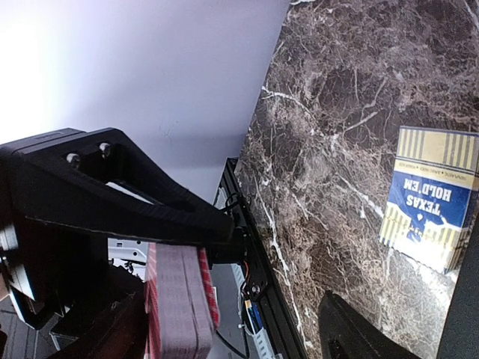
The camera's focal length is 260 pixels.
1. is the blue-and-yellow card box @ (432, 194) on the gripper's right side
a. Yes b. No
a
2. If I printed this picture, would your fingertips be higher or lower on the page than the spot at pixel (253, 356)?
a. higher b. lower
a
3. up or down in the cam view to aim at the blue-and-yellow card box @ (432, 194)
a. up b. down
a
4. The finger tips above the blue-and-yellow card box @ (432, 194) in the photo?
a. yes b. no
b
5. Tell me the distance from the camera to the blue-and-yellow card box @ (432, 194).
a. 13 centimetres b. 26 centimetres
a
